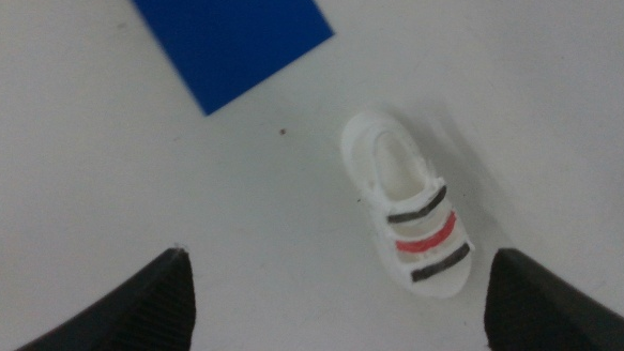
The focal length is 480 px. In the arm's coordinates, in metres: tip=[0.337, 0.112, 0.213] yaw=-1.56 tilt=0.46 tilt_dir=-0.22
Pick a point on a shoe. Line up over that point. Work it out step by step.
Shoe: pixel (410, 203)
Going straight down, the gripper lands at: (290, 240)
Gap right in the image ≈ 0.068 m
Gap up in the image ≈ 0.023 m
Image right, in the arm's axes = (cos(yaw), sin(yaw)) = (cos(-1.56), sin(-1.56)) = (0.011, -1.000)
Image up, in the arm's axes = (-sin(yaw), cos(yaw)) = (1.000, 0.011)
Move = gap right × image right + gap up × image up = 0.068 × (0.011, -1.000) + 0.023 × (1.000, 0.011) = (0.024, -0.068) m
Target = tip + move = (0.337, 0.112) + (0.024, -0.068) = (0.361, 0.044) m
Length of the move = √(0.024² + (-0.068)²) = 0.072 m
Lined up to begin with (within 0.02 m)? 0.072 ≥ 0.02, so no
